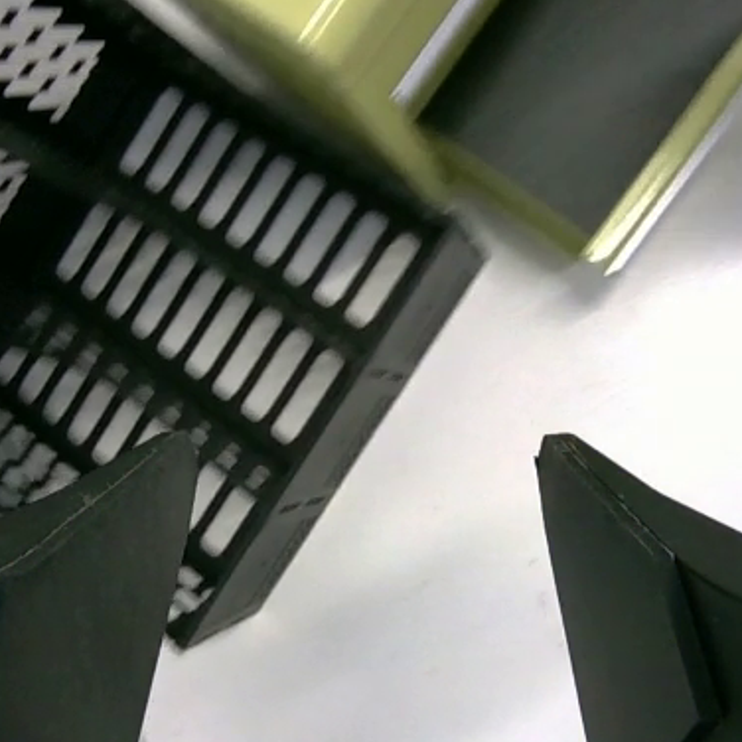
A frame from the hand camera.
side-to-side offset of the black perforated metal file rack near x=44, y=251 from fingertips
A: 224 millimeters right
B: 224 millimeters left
B
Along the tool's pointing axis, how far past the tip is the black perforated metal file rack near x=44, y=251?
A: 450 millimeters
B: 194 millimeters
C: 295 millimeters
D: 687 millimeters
C
